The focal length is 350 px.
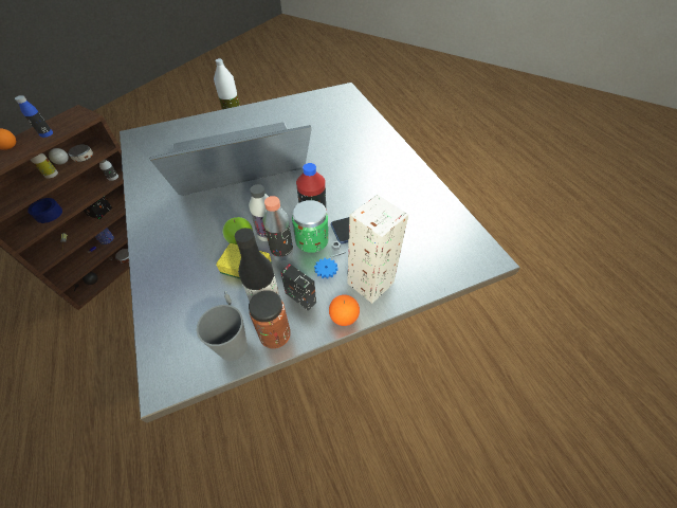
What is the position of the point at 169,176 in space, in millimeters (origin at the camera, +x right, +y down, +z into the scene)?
(-393, -181, 820)

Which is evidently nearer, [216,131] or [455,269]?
[455,269]

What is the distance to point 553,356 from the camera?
1630 mm

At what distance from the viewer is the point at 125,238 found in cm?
185.4

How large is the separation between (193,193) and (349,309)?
22.27 inches

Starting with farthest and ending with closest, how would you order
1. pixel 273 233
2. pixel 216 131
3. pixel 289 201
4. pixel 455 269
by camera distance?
pixel 216 131 → pixel 289 201 → pixel 455 269 → pixel 273 233

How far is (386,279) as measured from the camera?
28.37 inches

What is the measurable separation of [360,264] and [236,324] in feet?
0.858

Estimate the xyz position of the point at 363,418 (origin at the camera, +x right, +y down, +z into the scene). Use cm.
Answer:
(10.4, 68.6, 146.6)

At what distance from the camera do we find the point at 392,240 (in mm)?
618

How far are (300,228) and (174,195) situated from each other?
419mm

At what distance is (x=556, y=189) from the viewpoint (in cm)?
232.6

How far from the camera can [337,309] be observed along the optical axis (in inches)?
26.55

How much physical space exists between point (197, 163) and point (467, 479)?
1.437m

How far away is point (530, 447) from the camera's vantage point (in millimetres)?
1400

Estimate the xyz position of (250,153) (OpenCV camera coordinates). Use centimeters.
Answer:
(-20.9, -23.7, 83.4)

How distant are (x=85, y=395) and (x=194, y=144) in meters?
1.240

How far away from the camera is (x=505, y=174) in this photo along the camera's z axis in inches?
95.50

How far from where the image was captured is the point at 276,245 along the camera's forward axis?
76.7 cm

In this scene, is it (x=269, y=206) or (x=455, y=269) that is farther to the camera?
(x=455, y=269)

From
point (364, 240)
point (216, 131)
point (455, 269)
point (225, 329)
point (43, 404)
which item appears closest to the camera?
point (364, 240)

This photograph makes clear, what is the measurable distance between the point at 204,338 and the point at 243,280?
0.122m
